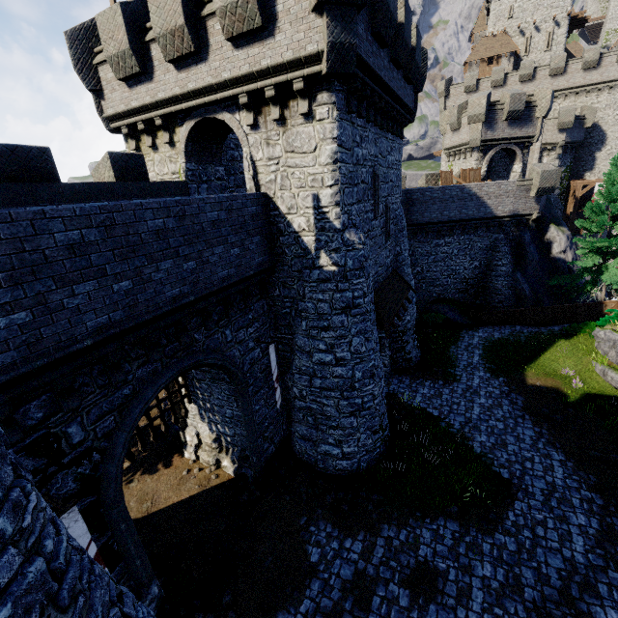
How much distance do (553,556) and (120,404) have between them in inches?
516

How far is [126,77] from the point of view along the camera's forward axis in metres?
11.1

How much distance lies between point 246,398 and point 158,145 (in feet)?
34.8

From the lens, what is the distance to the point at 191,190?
1245 cm

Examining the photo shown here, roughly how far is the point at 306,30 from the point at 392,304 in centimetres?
1049

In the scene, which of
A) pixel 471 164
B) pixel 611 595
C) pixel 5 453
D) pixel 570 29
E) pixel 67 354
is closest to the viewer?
pixel 5 453

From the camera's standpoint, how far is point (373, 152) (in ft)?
40.7

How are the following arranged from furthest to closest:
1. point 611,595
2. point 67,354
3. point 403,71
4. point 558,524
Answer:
1. point 403,71
2. point 558,524
3. point 611,595
4. point 67,354

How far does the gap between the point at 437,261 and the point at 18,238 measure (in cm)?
2593

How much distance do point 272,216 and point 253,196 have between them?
1.14 meters

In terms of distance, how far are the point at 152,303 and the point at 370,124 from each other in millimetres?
10187

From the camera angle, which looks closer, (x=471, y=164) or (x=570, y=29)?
(x=471, y=164)

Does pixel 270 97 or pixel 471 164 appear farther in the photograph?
pixel 471 164

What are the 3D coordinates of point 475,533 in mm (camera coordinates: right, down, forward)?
(5462, 7362, 10133)

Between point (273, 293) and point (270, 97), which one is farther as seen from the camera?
point (273, 293)

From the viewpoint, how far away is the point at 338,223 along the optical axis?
33.9 feet

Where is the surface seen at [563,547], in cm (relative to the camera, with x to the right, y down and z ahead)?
(783, 732, 951)

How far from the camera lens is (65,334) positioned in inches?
227

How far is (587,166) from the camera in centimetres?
3828

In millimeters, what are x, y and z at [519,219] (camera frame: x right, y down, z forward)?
(16642, -7078, 24484)

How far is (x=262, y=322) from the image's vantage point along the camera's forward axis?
40.3 feet

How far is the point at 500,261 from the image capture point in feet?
83.1

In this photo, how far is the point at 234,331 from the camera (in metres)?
10.8
